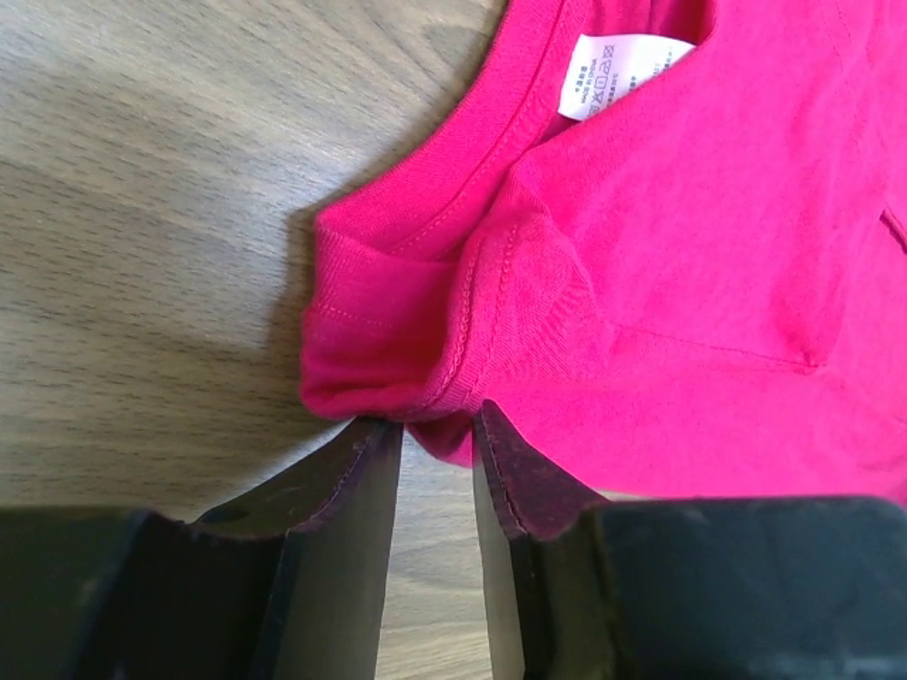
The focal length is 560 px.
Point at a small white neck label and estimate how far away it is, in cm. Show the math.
Pixel: (611, 71)
Endpoints: (599, 36), (632, 89)
Size in pixels = √((632 − 599)² + (89 − 36)²) = 62 px
Physical size ≈ 1.9 cm
Distance from the camera = focal length × physical size / size in pixels = 560 × 1.9 / 62 = 17.2 cm
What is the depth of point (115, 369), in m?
0.12
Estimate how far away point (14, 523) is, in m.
0.03
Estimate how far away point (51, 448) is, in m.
0.11
